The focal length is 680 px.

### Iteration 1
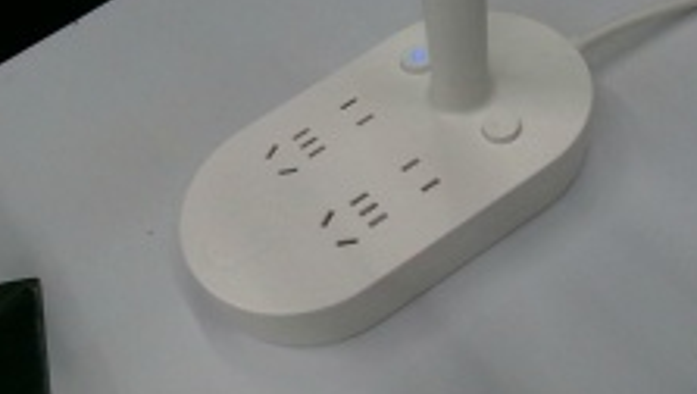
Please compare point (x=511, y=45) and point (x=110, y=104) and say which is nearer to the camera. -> point (x=511, y=45)
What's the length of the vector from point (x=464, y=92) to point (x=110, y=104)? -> 20.1 centimeters

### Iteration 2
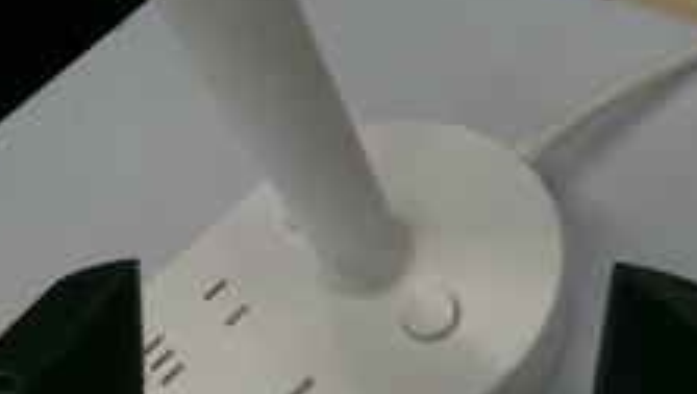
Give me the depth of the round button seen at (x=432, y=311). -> 16.7 centimeters
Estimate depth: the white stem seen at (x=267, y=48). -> 11.8 centimeters
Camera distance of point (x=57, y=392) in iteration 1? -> 27.1 centimeters
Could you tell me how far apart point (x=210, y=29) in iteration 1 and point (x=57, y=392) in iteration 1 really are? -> 21.6 centimeters
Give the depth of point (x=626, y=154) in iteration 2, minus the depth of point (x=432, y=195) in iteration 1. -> -4.0 centimeters
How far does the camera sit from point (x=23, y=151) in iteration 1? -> 36.1 centimeters
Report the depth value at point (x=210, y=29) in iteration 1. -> 38.8 centimeters
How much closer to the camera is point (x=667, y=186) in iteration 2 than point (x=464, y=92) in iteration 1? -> 6.3 centimeters
